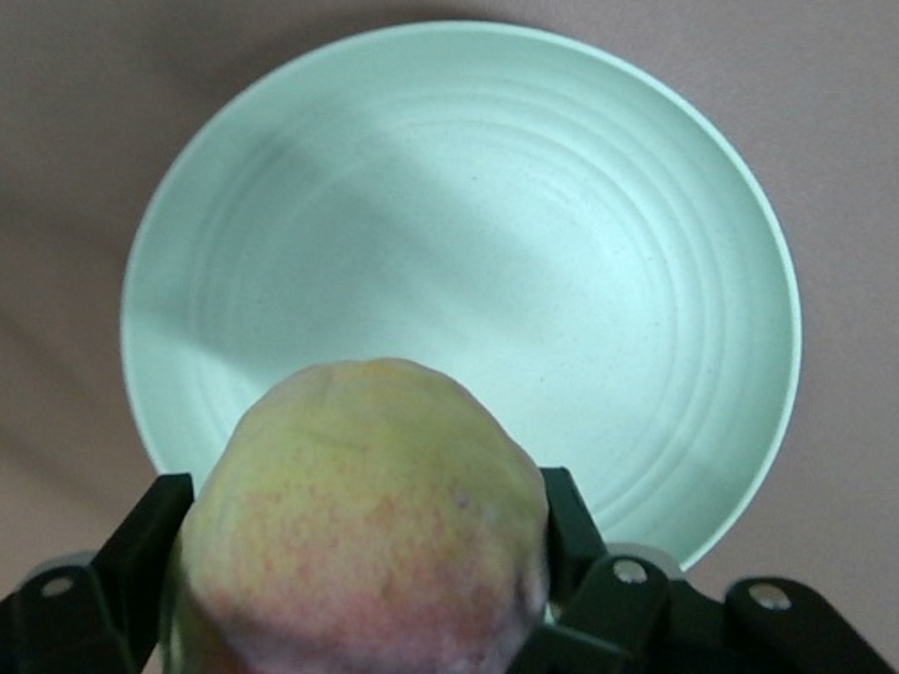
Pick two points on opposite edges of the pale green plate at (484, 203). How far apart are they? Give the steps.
Actual size ≈ 21.0 cm
Edges: (145, 218), (798, 329)
Size in the image = √((798 − 145)² + (329 − 218)²) = 662 px
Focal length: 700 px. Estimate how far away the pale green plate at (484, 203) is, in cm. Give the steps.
Depth = focal length × actual size / size in the image = 700 × 21.0 / 662 = 22.2 cm
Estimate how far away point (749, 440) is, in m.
0.231
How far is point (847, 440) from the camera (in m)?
0.252
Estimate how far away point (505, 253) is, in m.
0.237
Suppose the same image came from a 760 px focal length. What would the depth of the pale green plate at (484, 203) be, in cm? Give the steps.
Depth = focal length × actual size / size in the image = 760 × 21.0 / 662 = 24.1 cm
